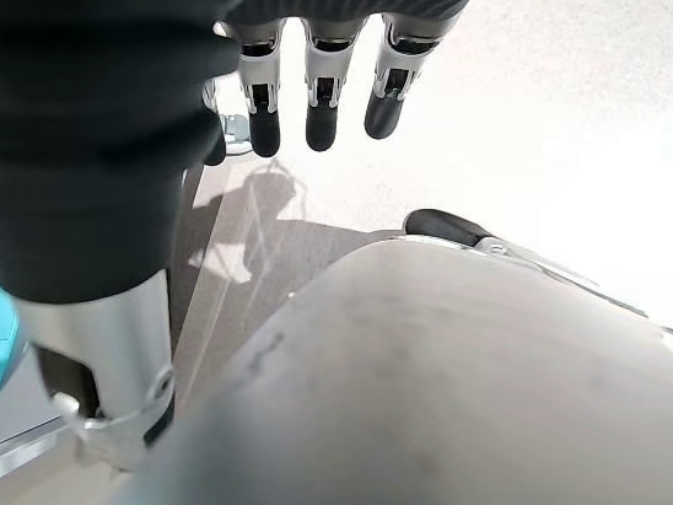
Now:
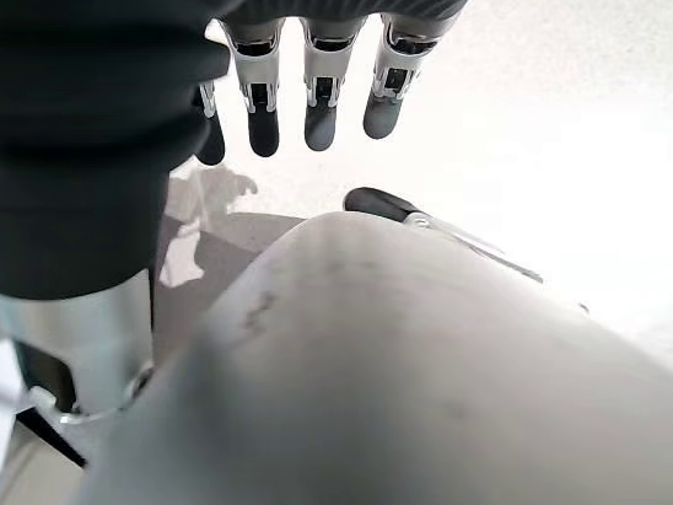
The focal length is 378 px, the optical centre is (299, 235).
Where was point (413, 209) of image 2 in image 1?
[484, 233]
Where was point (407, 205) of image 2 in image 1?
[476, 229]
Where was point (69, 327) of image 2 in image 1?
on the gripper
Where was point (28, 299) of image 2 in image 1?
on the gripper
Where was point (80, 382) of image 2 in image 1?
on the gripper
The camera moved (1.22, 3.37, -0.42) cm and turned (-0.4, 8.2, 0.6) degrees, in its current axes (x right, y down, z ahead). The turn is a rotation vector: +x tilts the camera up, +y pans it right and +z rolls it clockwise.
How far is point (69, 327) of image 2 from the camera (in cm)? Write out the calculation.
Same point in image 1: it moves with the camera, so can't triangulate
Depth by eye ≈ 6.1 cm
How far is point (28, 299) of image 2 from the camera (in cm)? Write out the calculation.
Same point in image 1: it moves with the camera, so can't triangulate
Depth by eye ≈ 5.7 cm
